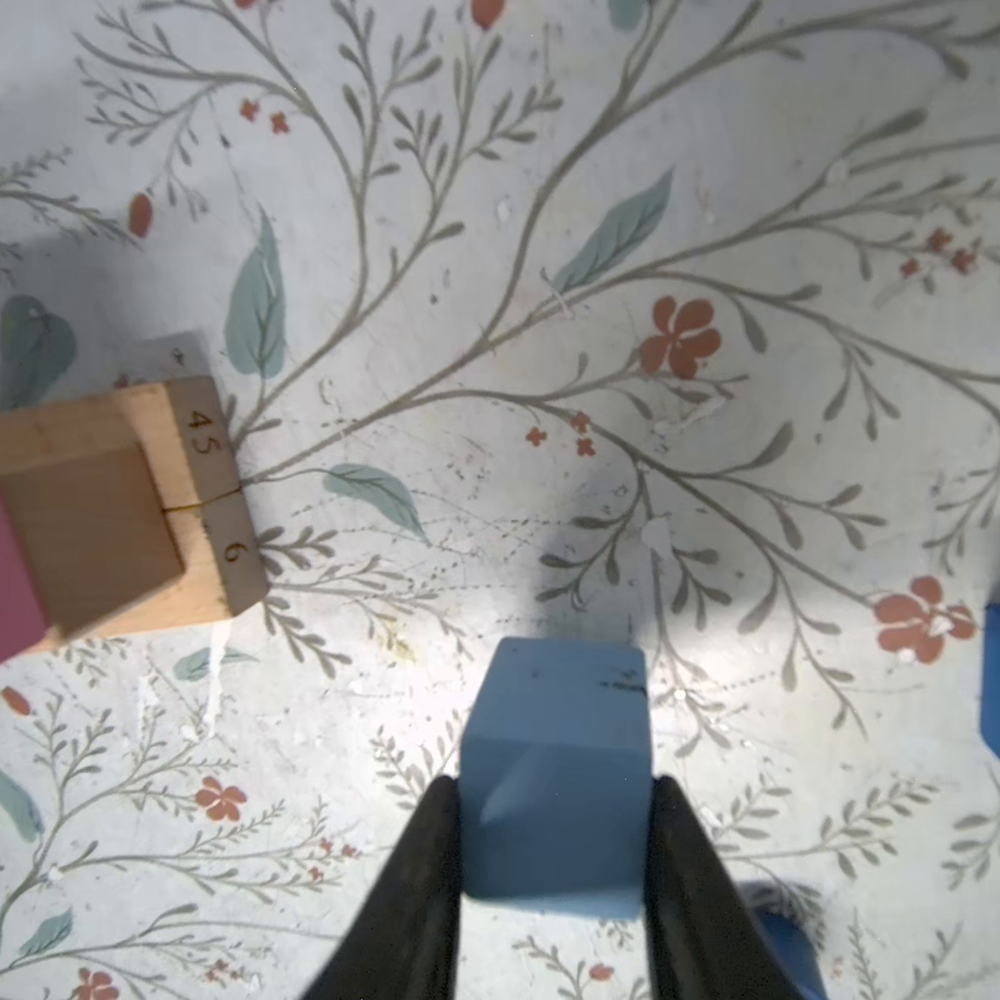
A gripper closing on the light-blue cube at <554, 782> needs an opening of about 2.9 centimeters.
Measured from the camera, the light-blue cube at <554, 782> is 8.4 centimeters away.
